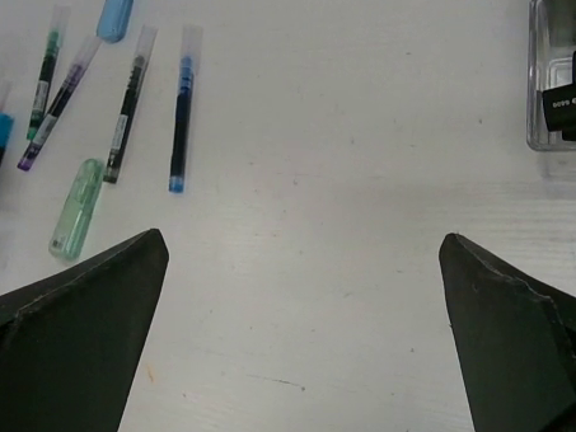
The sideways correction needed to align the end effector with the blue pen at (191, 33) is 0.107 meters to the left.
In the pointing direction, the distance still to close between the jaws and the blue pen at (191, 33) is 0.282 meters.
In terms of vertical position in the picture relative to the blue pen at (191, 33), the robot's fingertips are further down.
